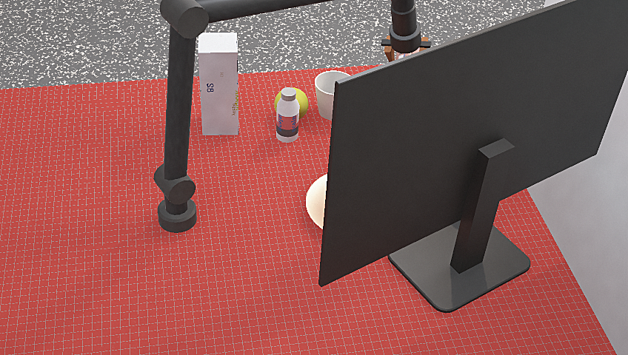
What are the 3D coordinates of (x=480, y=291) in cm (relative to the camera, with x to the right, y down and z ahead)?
(28.8, 19.6, 140.9)

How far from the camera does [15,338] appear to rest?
4.268 feet

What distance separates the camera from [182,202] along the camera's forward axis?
4.741 ft

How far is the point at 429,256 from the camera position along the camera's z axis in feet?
4.800

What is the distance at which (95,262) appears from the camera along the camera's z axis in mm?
1425

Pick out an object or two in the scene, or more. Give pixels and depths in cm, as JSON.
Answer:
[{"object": "monitor", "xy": [466, 145], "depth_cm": 124.5}, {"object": "box", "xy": [218, 83], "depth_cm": 161.0}]

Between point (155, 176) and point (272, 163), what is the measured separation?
0.281 meters

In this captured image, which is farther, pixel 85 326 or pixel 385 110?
pixel 85 326

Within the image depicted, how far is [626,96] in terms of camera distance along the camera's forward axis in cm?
159.8

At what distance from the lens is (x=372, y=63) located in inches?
133.60

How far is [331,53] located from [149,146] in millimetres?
1872

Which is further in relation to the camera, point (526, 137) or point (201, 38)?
point (201, 38)

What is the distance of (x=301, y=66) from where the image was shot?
3352 millimetres

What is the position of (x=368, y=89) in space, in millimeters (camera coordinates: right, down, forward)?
(69, -111, 1033)

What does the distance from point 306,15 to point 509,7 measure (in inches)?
37.44

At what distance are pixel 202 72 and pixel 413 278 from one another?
0.570 metres

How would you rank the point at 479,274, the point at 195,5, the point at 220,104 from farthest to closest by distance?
1. the point at 220,104
2. the point at 479,274
3. the point at 195,5

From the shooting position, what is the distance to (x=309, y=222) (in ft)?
4.999
